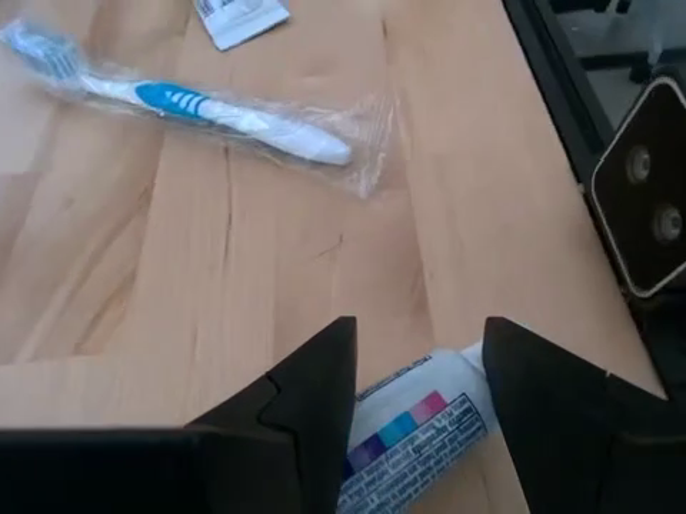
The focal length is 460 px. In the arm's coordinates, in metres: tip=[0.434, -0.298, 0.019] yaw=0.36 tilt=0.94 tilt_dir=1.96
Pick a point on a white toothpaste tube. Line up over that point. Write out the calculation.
White toothpaste tube: pixel (412, 427)
Where the gripper would land: (422, 358)
Offset right in the picture ~ -0.004 m
Offset up in the picture ~ -0.018 m
Picture right, in the arm's axes = (cos(yaw), sin(yaw)) = (cos(0.36), sin(0.36)) = (0.936, 0.352)
Picture up, in the arm's axes = (-sin(yaw), cos(yaw)) = (-0.352, 0.936)
Move = offset right * picture right + offset up * picture up = -0.004 * (0.936, 0.352) + (-0.018) * (-0.352, 0.936) = (0.003, -0.018) m
Goal = tip + move = (0.434, -0.298) + (0.003, -0.018) = (0.437, -0.316) m
Length of the move = sqrt(0.003**2 + (-0.018)**2) = 0.018 m
Lined up already (within 0.02 m)? 0.018 < 0.02, so yes
